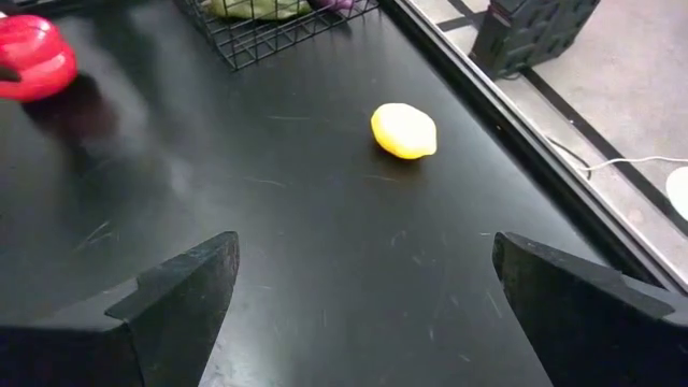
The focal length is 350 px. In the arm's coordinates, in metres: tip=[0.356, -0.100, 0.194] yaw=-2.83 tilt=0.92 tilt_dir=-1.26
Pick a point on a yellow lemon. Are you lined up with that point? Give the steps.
Yellow lemon: at (404, 130)
Where the gripper would land if lowered straight down: (355, 349)
Offset right in the picture ≈ 0.048 m
Offset up in the picture ≈ 0.187 m
Picture right, in the arm's axes = (cos(yaw), sin(yaw)) = (cos(-2.83), sin(-2.83)) = (-0.952, -0.307)
Picture up, in the arm's axes = (-sin(yaw), cos(yaw)) = (0.307, -0.952)
Move = offset right × picture right + offset up × picture up = 0.048 × (-0.952, -0.307) + 0.187 × (0.307, -0.952) = (0.012, -0.193) m
New position = tip + move = (0.356, -0.100) + (0.012, -0.193) = (0.368, -0.293) m
Length of the move = √(0.012² + (-0.193)²) = 0.193 m
Lined up (within 0.02 m)? 0.193 ≥ 0.02, so no
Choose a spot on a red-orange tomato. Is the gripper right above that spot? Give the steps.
Red-orange tomato: at (37, 53)
Where the gripper would land if lowered straight down: (355, 349)
Offset right in the picture ≈ -0.317 m
Offset up in the picture ≈ 0.258 m
Picture right, in the arm's axes = (cos(yaw), sin(yaw)) = (cos(-2.83), sin(-2.83)) = (-0.952, -0.307)
Picture up, in the arm's axes = (-sin(yaw), cos(yaw)) = (0.307, -0.952)
Move = offset right × picture right + offset up × picture up = -0.317 × (-0.952, -0.307) + 0.258 × (0.307, -0.952) = (0.381, -0.148) m
New position = tip + move = (0.356, -0.100) + (0.381, -0.148) = (0.737, -0.248) m
Length of the move = √(0.381² + (-0.148)²) = 0.409 m
Lined up (within 0.02 m)? 0.409 ≥ 0.02, so no
